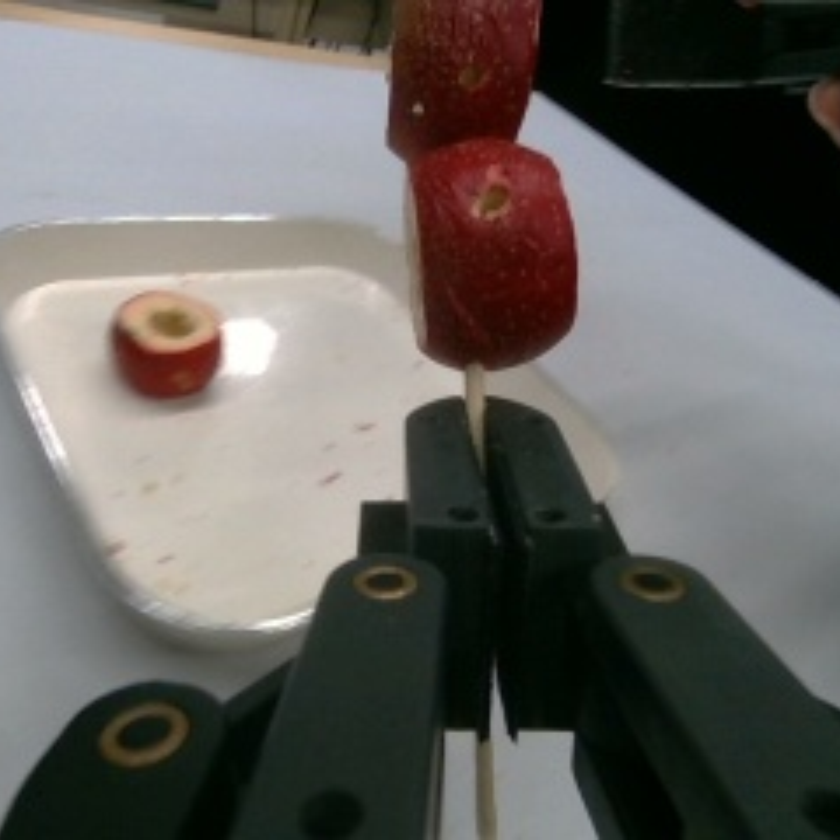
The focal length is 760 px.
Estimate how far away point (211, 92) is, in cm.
39.4
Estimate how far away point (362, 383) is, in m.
0.238
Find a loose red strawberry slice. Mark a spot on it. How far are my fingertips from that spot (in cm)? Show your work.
Where the fingertips would meet: at (461, 470), depth ≈ 11.4 cm
Loose red strawberry slice: at (169, 344), depth ≈ 19.4 cm
Forward = object depth - fingertip depth = 19.4 - 11.4 = 8.0 cm
Right of the fingertips ≈ -6.8 cm
Down from the fingertips ≈ -2.7 cm
Total distance = sqrt(forward^2 + right^2 + down^2) = sqrt(8.0^2 + (-6.8)^2 + (-2.7)^2) = 10.8 cm
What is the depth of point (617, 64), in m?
0.194
